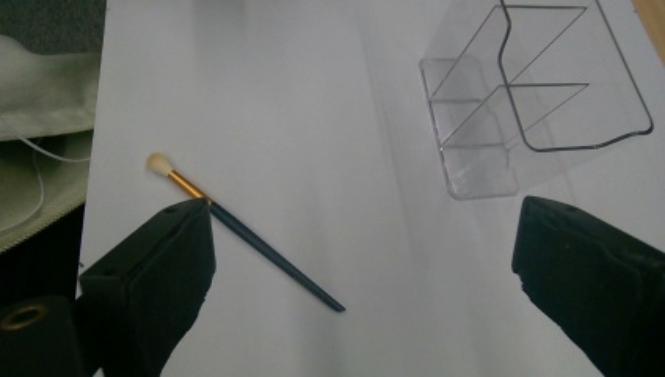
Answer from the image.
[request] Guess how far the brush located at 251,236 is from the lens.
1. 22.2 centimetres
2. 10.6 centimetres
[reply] 1
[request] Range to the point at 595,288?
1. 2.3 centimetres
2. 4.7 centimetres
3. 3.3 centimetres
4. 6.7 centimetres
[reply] 4
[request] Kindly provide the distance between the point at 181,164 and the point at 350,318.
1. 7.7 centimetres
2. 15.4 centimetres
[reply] 2
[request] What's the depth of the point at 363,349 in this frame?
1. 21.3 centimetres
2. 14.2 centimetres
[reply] 1
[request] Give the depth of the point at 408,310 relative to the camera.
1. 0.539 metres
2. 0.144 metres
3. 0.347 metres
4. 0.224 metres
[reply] 4
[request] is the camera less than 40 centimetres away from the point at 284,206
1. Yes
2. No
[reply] 1
